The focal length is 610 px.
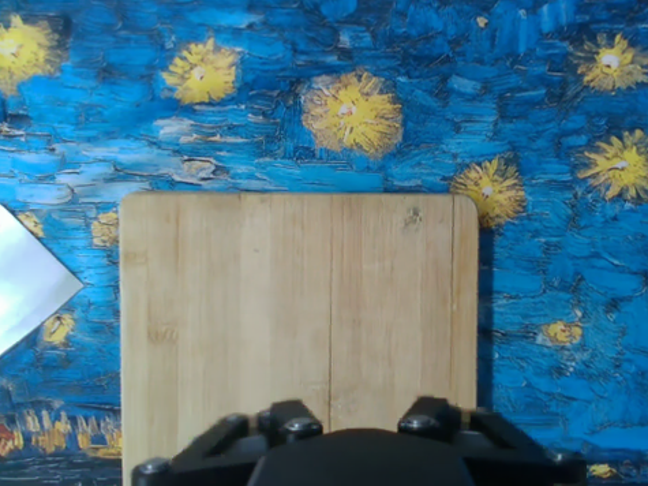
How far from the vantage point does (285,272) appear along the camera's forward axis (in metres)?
0.410

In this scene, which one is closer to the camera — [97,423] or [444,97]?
[444,97]

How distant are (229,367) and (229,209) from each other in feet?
0.344

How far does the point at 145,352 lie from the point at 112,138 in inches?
5.67

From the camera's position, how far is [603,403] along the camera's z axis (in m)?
0.414

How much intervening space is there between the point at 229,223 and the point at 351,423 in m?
0.156

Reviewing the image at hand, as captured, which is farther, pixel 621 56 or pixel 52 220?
pixel 52 220

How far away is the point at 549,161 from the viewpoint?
407 millimetres

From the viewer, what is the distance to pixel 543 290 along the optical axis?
1.351 ft

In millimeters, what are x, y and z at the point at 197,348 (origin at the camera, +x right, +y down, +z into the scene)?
(-83, 70, 417)

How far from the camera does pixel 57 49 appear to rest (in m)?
0.425

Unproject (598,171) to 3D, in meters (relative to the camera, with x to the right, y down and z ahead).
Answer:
(0.186, -0.049, 0.406)

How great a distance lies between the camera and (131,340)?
421 mm

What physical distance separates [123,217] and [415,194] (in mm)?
192

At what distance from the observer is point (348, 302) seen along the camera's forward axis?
0.407 meters

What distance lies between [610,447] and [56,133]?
1.419ft

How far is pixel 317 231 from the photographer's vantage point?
407 mm

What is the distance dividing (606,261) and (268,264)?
22.9 centimetres

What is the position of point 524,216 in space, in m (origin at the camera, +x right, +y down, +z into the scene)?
(0.136, -0.018, 0.410)

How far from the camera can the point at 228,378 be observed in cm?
41.6
